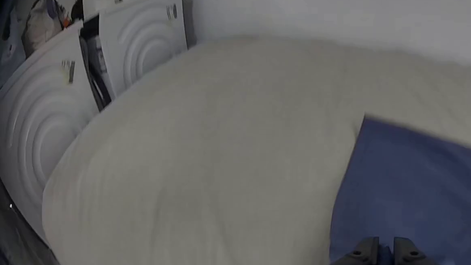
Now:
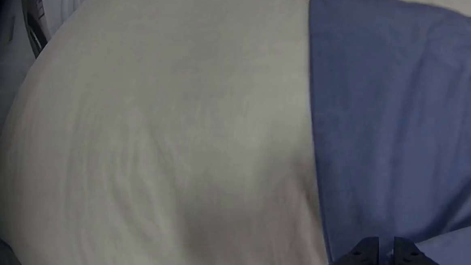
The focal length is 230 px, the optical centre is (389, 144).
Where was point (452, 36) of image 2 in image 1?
[463, 162]
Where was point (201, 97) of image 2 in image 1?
[263, 227]
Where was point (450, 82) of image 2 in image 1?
[451, 215]
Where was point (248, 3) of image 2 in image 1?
[295, 137]
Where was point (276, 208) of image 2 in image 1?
out of view
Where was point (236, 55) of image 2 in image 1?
[287, 194]
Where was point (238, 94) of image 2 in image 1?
[290, 229]
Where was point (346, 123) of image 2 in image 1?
hidden
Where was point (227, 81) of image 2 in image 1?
[282, 217]
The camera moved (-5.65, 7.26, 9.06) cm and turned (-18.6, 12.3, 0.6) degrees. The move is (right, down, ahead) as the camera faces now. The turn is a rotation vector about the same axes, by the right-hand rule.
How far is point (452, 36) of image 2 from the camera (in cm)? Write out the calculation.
In image 1: (463, 162)
Lens distortion: too large to triangulate
Depth ≈ 34.8 cm
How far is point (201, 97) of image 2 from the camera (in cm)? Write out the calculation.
In image 1: (263, 227)
Lens distortion: too large to triangulate
Depth ≈ 16.2 cm
